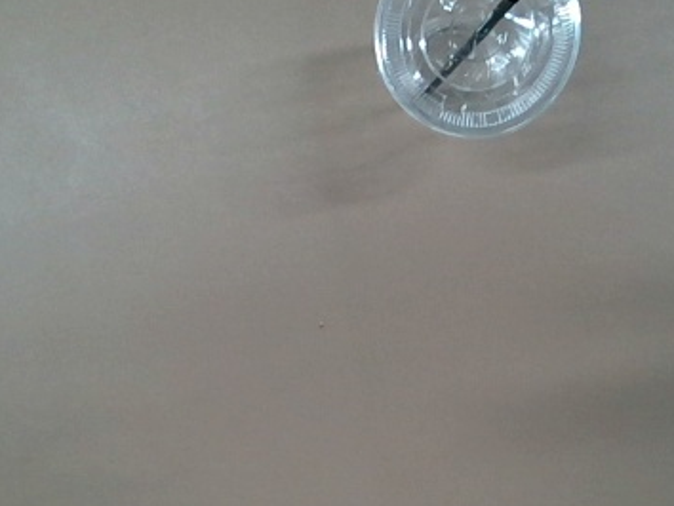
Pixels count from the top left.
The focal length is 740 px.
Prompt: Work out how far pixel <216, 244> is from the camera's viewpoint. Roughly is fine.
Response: It's 0.53 m away.

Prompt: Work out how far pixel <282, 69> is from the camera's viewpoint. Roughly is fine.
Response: It's 0.51 m away.

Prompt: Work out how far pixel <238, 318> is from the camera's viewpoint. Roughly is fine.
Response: It's 0.53 m away.

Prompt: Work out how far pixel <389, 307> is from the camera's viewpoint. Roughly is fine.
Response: It's 0.52 m away.

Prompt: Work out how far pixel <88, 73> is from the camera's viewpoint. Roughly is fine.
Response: It's 0.52 m away.

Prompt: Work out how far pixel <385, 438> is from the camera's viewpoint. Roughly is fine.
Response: It's 0.54 m away.

